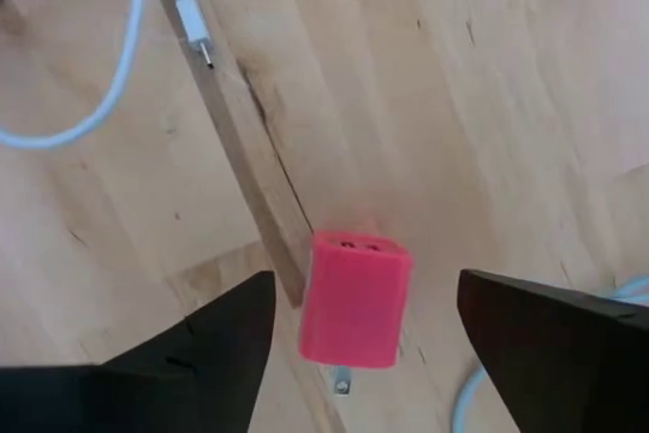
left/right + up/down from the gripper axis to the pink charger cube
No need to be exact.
Left 0.00 metres, down 0.01 metres.
